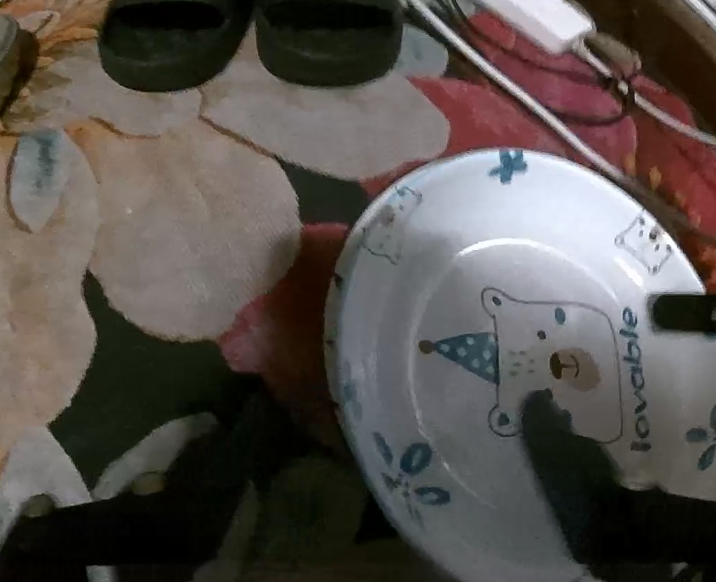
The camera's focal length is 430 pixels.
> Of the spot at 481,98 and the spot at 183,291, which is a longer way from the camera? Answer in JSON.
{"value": "spot at 481,98"}
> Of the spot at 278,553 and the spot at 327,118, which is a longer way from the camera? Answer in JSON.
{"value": "spot at 327,118"}
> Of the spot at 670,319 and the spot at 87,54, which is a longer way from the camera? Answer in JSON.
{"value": "spot at 87,54"}
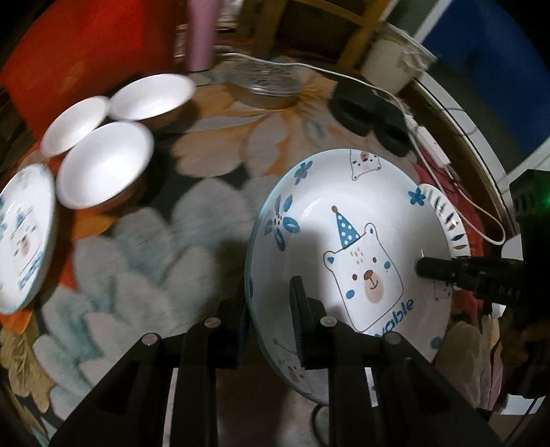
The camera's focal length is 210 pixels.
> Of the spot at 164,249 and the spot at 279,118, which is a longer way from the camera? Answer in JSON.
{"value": "spot at 279,118"}
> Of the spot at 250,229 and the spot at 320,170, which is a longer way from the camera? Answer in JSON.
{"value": "spot at 250,229"}
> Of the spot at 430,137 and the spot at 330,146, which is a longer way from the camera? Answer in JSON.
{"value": "spot at 430,137"}
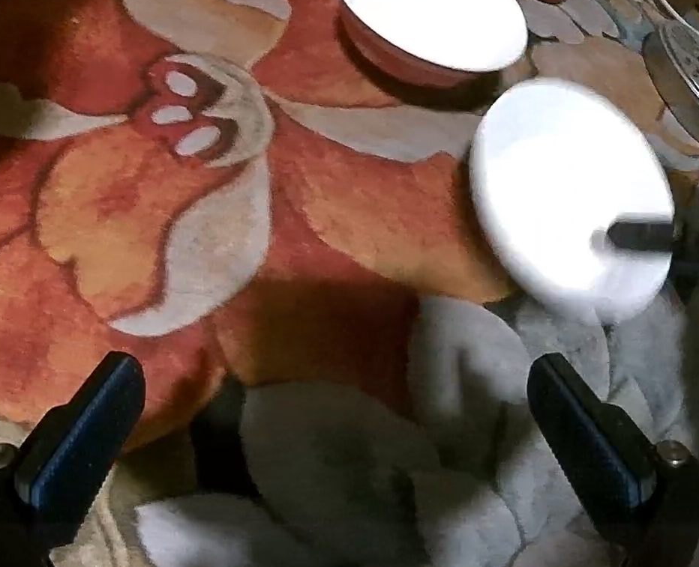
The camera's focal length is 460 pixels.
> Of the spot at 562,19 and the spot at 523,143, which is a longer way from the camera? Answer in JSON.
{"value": "spot at 562,19"}
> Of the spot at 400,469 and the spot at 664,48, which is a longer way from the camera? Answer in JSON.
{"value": "spot at 664,48"}
